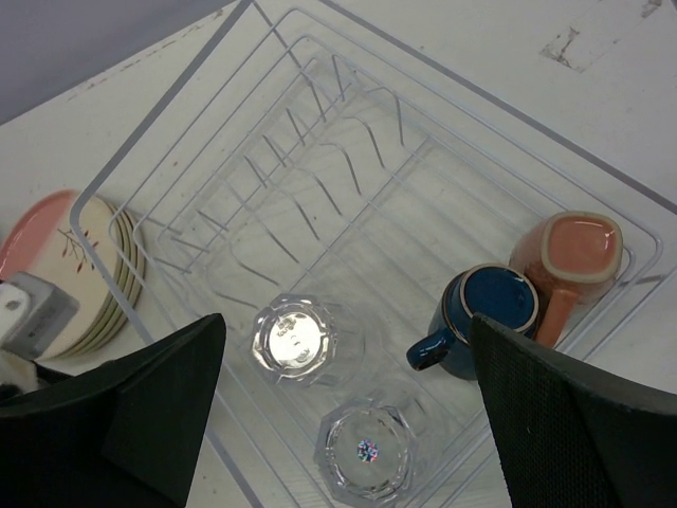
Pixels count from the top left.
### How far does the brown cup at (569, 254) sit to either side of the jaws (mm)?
131 to the right

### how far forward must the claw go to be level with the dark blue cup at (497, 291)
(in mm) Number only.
72

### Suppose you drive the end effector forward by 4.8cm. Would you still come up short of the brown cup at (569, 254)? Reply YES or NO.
YES

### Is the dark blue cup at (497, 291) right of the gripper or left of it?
right

